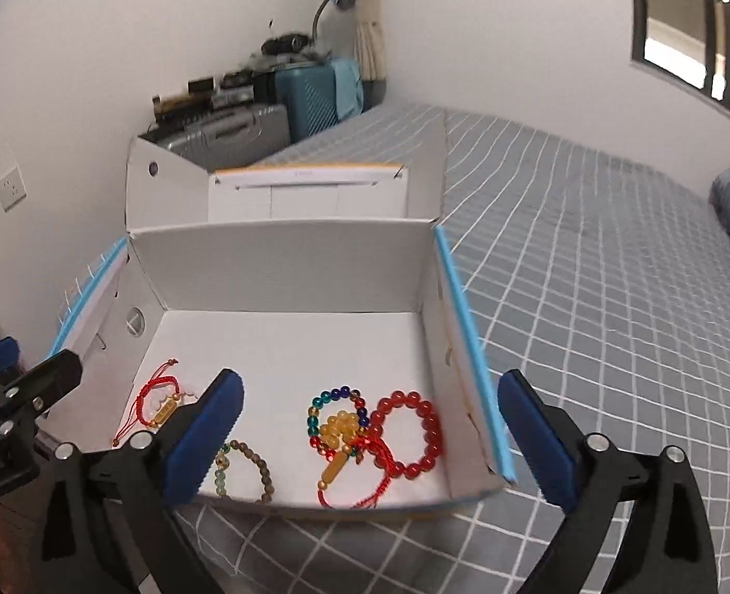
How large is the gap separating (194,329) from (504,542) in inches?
15.03

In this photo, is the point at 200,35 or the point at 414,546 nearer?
the point at 414,546

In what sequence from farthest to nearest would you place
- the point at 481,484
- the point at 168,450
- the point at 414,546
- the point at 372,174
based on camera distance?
the point at 372,174 → the point at 414,546 → the point at 481,484 → the point at 168,450

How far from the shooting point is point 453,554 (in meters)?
0.178

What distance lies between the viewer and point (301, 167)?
49.5cm

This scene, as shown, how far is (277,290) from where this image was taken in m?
0.341

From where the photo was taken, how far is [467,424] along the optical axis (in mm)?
191

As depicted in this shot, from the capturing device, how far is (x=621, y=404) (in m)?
0.252

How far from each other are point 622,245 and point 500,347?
464mm

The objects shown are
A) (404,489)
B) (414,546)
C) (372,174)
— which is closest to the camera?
(414,546)

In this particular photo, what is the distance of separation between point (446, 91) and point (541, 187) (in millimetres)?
639

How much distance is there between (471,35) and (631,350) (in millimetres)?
1159

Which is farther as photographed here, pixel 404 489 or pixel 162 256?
pixel 162 256

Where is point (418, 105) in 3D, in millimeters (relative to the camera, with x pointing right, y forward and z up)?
(210, 1099, 756)

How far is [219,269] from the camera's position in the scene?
0.319 m

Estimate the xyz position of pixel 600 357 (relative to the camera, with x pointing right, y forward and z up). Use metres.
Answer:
(0.283, 0.305, -0.076)

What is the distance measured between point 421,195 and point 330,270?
0.529 ft

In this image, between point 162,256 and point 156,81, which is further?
point 156,81

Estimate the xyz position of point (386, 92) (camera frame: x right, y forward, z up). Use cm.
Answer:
(8.5, 117.5, 87.3)

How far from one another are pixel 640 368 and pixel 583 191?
0.607 meters

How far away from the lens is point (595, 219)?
0.584 metres

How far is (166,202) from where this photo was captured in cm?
35.8

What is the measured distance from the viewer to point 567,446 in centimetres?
6.3
